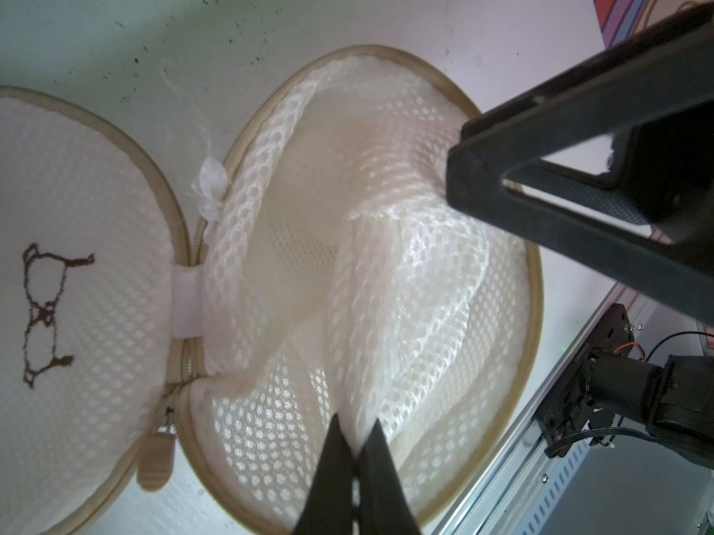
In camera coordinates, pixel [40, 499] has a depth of 5 in.
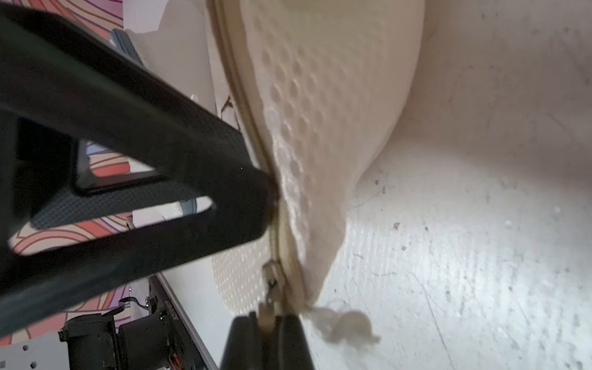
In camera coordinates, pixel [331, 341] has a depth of 8 in.
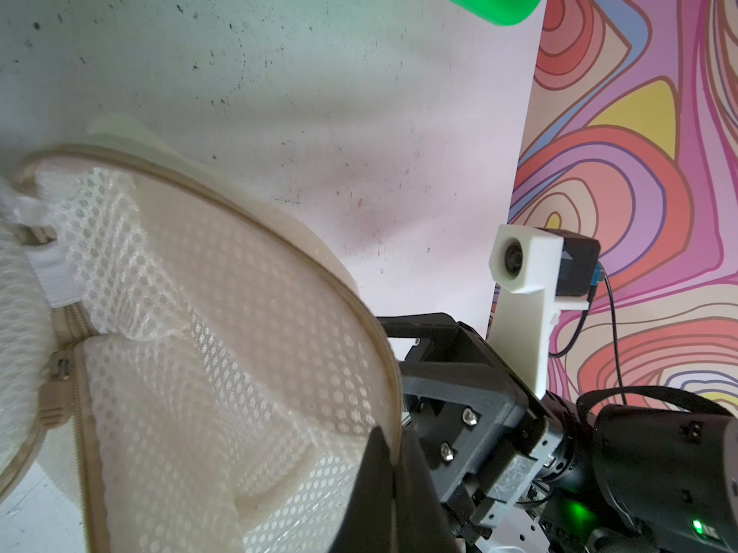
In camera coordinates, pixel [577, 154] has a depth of 18 in.
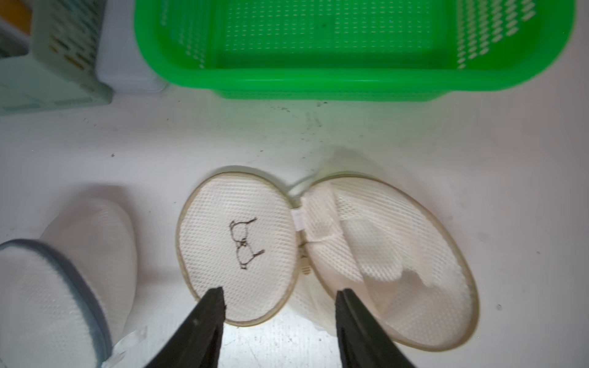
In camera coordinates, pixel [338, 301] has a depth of 4 in.
